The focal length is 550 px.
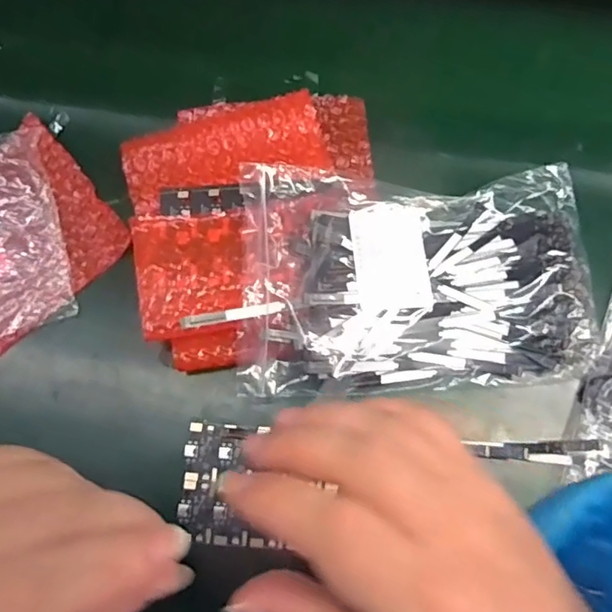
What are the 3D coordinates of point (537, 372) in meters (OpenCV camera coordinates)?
(0.150, 0.043, 0.361)

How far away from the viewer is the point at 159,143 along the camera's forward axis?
1.292ft

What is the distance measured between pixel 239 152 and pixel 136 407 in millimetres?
192

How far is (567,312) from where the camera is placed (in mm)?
360

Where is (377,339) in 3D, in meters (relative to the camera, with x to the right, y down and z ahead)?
(0.047, 0.022, 0.361)

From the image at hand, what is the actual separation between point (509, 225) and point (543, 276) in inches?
1.86

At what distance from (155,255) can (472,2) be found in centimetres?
94.2

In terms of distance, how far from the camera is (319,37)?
122.2 centimetres

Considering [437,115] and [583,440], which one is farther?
[437,115]

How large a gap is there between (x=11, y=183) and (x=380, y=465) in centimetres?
36.8

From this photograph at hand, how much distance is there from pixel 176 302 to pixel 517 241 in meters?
0.238

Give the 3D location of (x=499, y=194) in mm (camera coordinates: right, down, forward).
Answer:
(138, -80, 394)

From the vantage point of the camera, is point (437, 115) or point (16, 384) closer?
point (16, 384)

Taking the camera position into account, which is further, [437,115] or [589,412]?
[437,115]

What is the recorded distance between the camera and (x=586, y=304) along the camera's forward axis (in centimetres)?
36.3

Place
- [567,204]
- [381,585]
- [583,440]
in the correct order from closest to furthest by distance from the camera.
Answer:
1. [381,585]
2. [583,440]
3. [567,204]

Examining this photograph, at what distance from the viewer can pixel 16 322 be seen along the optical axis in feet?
1.260

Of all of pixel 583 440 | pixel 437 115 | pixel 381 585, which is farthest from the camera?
pixel 437 115

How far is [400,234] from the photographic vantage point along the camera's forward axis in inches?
15.08

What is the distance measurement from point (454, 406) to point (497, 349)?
47 mm

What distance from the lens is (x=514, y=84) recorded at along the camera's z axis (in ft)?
3.326

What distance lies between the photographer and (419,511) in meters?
0.156

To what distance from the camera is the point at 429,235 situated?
38.4cm
